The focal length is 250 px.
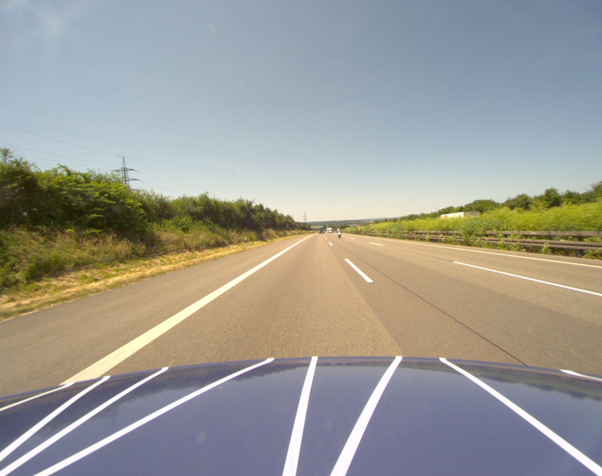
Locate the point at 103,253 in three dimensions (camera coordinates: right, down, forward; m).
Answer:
(-8.76, 0.67, 11.65)

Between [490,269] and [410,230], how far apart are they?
64.5 ft

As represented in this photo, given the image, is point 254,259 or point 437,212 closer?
point 254,259

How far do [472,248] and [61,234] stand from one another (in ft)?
74.6

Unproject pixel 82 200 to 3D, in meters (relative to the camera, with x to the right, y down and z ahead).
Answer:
(-10.91, -1.91, 13.14)

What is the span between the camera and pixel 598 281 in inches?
263

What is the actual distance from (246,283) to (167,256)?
32.7ft

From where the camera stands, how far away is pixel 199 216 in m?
28.5

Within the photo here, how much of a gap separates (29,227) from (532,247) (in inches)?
904

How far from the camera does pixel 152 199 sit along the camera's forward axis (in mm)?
22499

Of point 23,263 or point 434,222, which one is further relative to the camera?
point 434,222

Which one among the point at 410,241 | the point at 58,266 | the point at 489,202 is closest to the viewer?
the point at 58,266

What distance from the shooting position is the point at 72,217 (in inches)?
515

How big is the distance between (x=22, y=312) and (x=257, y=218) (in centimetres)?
4263

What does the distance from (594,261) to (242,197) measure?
39907mm

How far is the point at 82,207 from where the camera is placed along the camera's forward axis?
41.8 feet

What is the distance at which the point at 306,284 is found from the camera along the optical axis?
7688 millimetres

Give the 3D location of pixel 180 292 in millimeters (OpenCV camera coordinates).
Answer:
(-3475, 1570, 7495)

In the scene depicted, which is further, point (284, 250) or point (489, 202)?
point (489, 202)

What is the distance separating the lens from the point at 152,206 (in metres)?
21.0

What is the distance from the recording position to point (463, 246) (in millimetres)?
17645

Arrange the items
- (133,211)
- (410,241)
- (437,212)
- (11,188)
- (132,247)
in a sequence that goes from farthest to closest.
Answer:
(437,212) > (410,241) > (133,211) > (132,247) > (11,188)

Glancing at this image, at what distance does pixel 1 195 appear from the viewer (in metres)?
10.2
